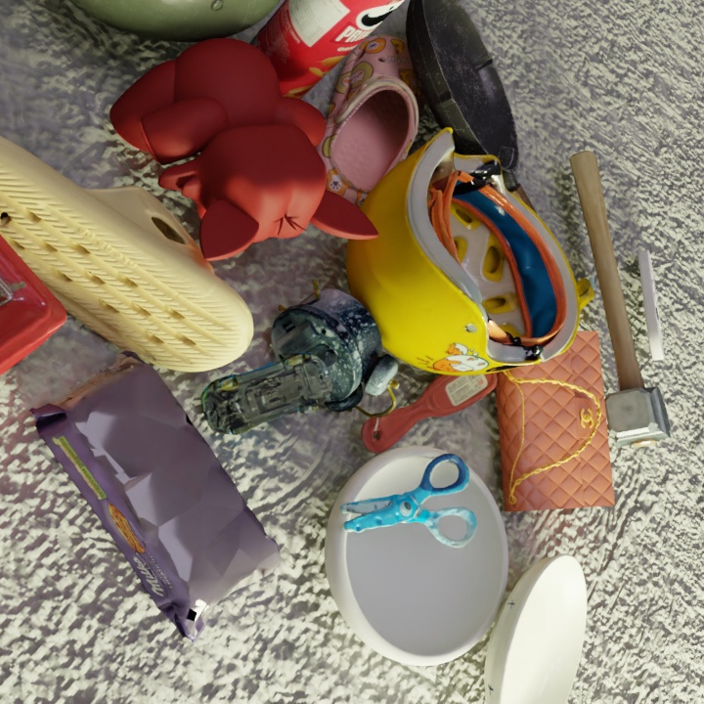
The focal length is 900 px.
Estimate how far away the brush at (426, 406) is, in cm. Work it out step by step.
Edges: (363, 443), (493, 374)
True size across the line of sight ≈ 13.6 cm
Size in pixels = √((493 - 363)² + (443 - 374)²) = 147 px
Depth = focal length × true size / size in pixels = 900 × 13.6 / 147 = 83.3 cm
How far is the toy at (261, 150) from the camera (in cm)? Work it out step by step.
Edges: (208, 40), (349, 240)
True size across the line of sight ≈ 19.3 cm
Size in pixels = √((349 - 208)² + (240 - 40)²) = 245 px
Depth = focal length × true size / size in pixels = 900 × 19.3 / 245 = 70.9 cm
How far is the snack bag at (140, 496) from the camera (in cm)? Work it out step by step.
Edges: (43, 406), (199, 634)
True size across the line of sight ≈ 20.5 cm
Size in pixels = √((199 - 43)² + (634 - 406)²) = 276 px
Depth = focal length × true size / size in pixels = 900 × 20.5 / 276 = 66.8 cm
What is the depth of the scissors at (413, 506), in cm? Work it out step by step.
Edges: (340, 510), (472, 511)
True size across the line of sight ≈ 10.6 cm
Size in pixels = √((472 - 340)² + (511 - 510)²) = 132 px
Depth = focal length × true size / size in pixels = 900 × 10.6 / 132 = 72.3 cm
